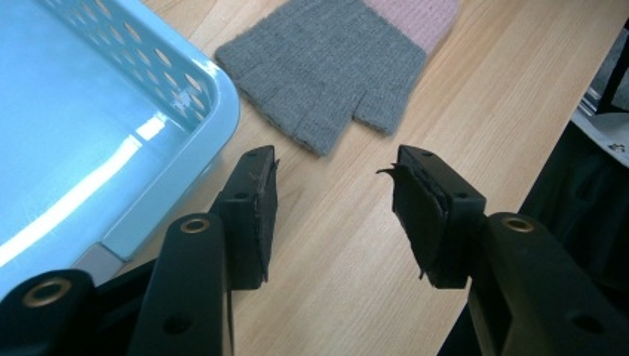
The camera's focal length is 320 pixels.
For the spot at column 347, row 150 versus the spot at column 112, row 220, closer to the camera is the spot at column 112, row 220.
The camera sees the spot at column 485, row 328 at a depth of 3 in.
Straight-line distance, the spot at column 113, row 206 to the spot at column 40, row 138: 2 in.
From the camera's viewpoint, the closer of the spot at column 457, row 126 and the spot at column 113, row 206 is the spot at column 113, row 206.
From the lens, the spot at column 40, row 138 is about 7 in away.
From the spot at column 347, row 150 to the spot at column 112, row 220 it is 5 in.
The distance from the camera to the spot at column 266, row 316 is 7 in.
